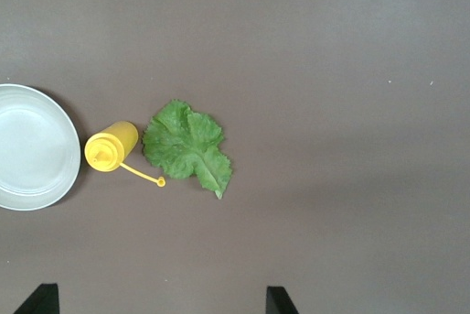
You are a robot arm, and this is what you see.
**In the camera image, is it false that the green lettuce leaf isn't on the yellow squeeze bottle at (110, 146)'s left? Answer in JSON.**
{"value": "no"}

**Horizontally in the camera view, the space between the green lettuce leaf and the yellow squeeze bottle at (110, 146) lies on which side of the green lettuce leaf, left or right? Answer in JSON.**
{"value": "left"}

